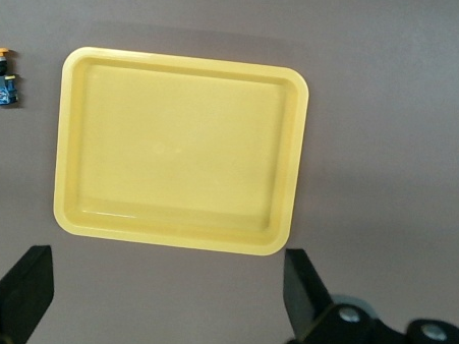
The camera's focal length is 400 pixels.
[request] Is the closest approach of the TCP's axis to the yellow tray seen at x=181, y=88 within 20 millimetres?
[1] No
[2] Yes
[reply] [1]
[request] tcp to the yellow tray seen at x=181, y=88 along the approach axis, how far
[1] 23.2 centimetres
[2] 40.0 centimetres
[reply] [2]
